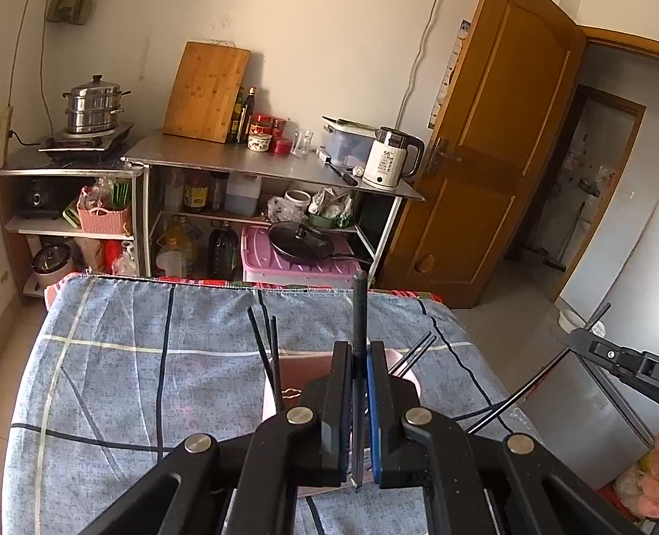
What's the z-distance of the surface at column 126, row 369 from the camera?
Approximately 14.8in.
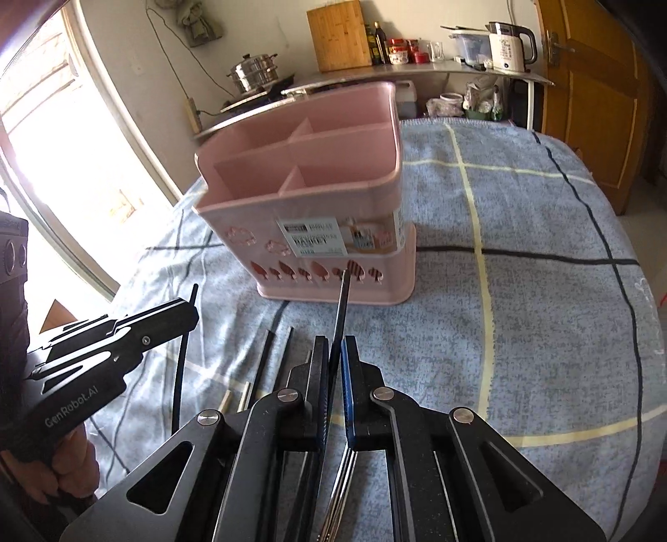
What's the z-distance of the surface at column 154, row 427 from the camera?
Approximately 7.1in.
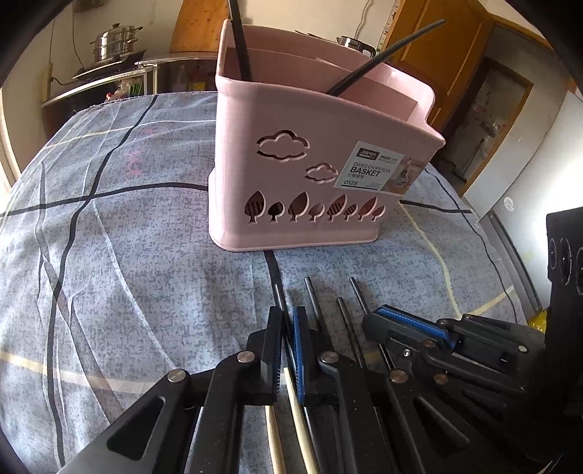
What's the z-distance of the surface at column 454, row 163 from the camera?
Approximately 102.7in.
